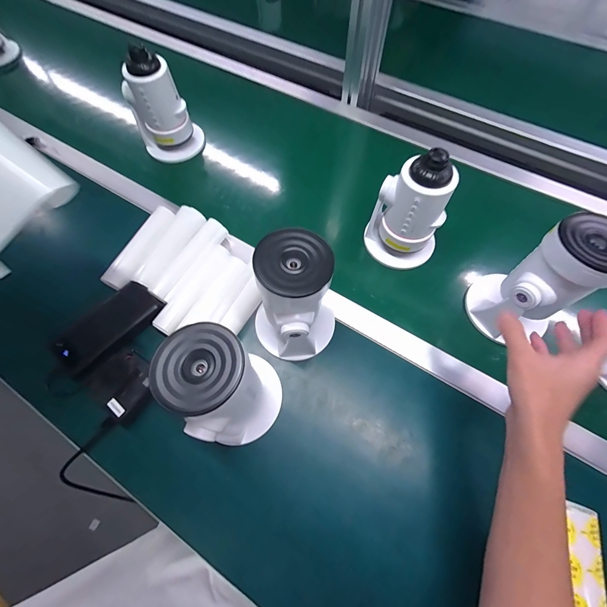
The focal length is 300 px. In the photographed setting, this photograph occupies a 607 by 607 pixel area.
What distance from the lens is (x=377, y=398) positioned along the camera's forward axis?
0.43 m

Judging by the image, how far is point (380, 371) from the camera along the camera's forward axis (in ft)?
1.44

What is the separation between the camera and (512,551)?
0.27m

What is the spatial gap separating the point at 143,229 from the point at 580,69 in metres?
1.54

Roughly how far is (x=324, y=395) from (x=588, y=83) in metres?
1.47

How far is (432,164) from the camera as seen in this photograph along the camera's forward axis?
14.96 inches

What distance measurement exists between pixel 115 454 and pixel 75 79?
2.44m

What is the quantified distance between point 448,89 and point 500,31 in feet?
0.87

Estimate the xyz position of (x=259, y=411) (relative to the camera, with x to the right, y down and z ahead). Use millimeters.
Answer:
(-60, 147, 407)

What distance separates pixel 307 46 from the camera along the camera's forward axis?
3.600 feet

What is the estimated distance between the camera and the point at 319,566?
33.5cm

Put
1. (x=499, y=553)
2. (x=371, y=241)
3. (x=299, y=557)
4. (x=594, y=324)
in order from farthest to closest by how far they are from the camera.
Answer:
1. (x=371, y=241)
2. (x=299, y=557)
3. (x=594, y=324)
4. (x=499, y=553)

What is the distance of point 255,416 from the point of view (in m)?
0.41

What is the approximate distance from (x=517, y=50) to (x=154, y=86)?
4.548 ft

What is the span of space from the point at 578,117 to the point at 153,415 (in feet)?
5.42

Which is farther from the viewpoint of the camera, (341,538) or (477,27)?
(477,27)

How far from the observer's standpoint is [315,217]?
3.651ft

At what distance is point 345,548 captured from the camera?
34.6 centimetres

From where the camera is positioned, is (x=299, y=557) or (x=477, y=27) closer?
(x=299, y=557)

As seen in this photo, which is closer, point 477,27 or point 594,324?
point 594,324

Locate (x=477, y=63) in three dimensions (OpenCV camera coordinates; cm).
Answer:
(72.9, -100.6, 124.9)

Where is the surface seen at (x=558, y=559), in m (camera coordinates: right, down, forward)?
(0.210, 0.211, 0.246)

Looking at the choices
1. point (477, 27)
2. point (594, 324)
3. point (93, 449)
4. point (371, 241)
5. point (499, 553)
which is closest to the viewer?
point (499, 553)
